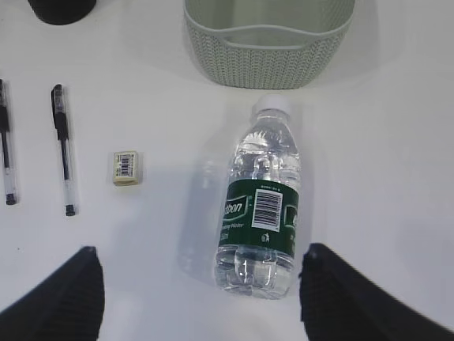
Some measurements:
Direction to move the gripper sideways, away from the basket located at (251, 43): left.
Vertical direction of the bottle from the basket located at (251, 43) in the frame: down
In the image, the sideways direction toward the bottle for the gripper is right.
